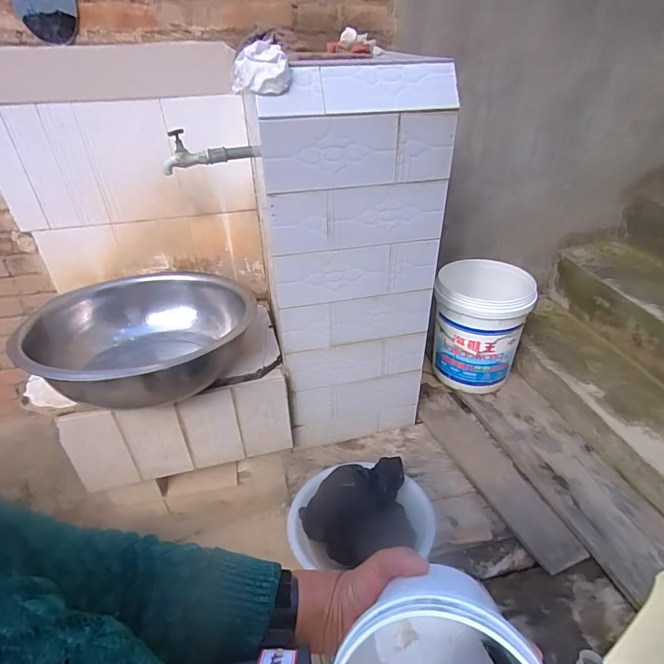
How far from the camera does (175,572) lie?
1.132 feet

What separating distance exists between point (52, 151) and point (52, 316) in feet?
1.367

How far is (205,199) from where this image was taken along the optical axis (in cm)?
121.2

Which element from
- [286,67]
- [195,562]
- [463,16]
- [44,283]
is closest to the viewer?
[195,562]

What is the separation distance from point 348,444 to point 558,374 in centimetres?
72.2

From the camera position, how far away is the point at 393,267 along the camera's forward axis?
3.408ft

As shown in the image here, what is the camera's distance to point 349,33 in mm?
850

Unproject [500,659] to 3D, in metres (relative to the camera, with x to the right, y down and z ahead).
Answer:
(0.119, 0.232, 0.304)

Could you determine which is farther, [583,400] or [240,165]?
[583,400]

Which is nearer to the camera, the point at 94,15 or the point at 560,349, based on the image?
the point at 94,15

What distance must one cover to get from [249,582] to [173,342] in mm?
1018

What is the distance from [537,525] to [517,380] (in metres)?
0.559

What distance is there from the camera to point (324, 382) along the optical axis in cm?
120.7

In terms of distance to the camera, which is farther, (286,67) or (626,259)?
(626,259)

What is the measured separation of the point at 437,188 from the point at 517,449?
815 millimetres

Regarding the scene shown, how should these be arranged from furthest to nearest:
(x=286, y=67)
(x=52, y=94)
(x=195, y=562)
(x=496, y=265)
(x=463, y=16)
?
(x=496, y=265) → (x=463, y=16) → (x=52, y=94) → (x=286, y=67) → (x=195, y=562)

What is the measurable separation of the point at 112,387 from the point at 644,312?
1.499 meters

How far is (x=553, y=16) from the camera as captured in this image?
3.827ft

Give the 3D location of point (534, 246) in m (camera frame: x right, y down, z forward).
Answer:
(0.766, -0.324, 1.620)

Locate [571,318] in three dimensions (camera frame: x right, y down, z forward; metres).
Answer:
(0.907, -0.052, 1.621)

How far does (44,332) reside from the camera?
1.047 metres

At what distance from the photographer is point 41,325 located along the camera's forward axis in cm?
104.1

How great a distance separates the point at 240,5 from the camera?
0.998 meters
